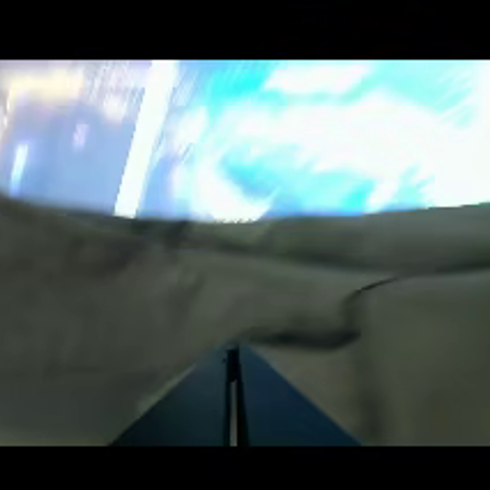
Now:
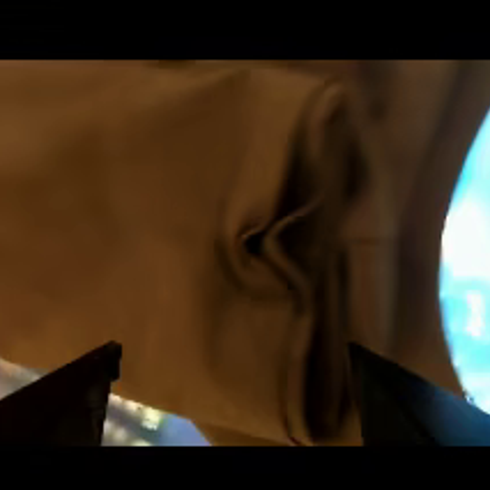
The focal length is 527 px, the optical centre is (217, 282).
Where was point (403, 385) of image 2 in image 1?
on the gripper
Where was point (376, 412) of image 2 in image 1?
on the gripper
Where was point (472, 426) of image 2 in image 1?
on the gripper
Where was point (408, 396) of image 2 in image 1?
on the gripper
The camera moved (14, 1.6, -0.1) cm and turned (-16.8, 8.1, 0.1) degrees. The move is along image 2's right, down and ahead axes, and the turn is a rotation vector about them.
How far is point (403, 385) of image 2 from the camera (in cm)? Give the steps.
In image 1: it moves with the camera, so can't triangulate
Depth ~ 15.5 cm
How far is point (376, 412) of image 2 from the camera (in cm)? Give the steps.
In image 1: it moves with the camera, so can't triangulate
Depth ~ 16.4 cm
